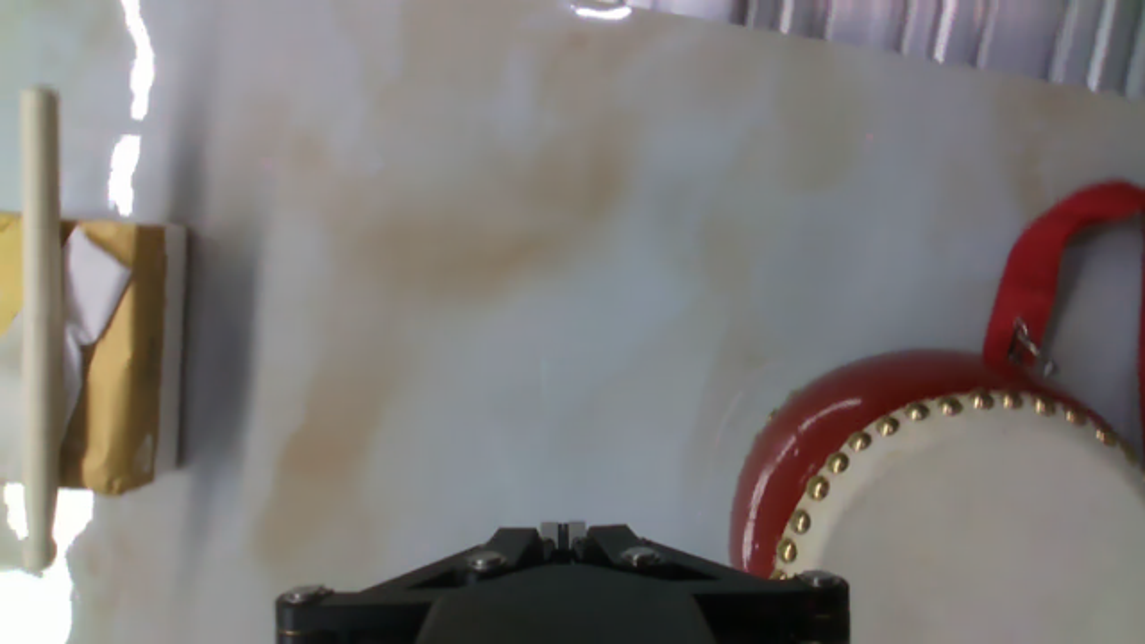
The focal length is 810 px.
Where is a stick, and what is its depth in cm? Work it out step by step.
Pixel: (38, 99)
Opposite edges: (42, 88), (42, 569)
Span in the image = 569 - 88 = 481 px
Physical span: about 21.3 cm
Distance from the camera = focal length * physical span / span in the image = 810 * 21.3 / 481 = 35.9 cm
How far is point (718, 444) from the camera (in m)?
0.42
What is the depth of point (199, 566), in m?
0.44
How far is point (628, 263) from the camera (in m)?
0.41
